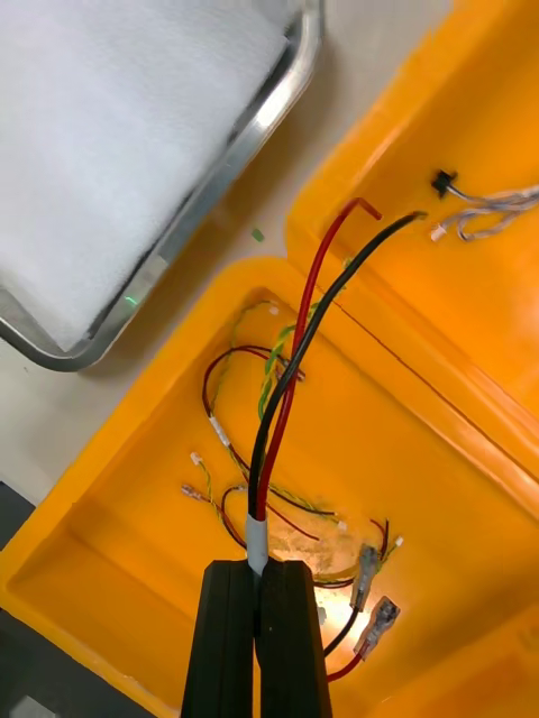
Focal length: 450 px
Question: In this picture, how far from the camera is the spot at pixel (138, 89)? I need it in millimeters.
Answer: Relative to the camera, the spot at pixel (138, 89) sits at a depth of 242mm.

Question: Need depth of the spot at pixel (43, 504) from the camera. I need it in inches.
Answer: In this image, the depth of the spot at pixel (43, 504) is roughly 10.6in.

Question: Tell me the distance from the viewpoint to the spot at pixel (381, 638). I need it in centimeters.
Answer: Measured from the camera, the spot at pixel (381, 638) is 34.9cm away.

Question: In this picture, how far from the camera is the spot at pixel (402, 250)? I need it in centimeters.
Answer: The camera sees the spot at pixel (402, 250) at a depth of 25.6cm.

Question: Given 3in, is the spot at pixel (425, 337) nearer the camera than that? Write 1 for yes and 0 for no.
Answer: 0

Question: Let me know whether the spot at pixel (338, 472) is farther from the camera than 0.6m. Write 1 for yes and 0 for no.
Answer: 0

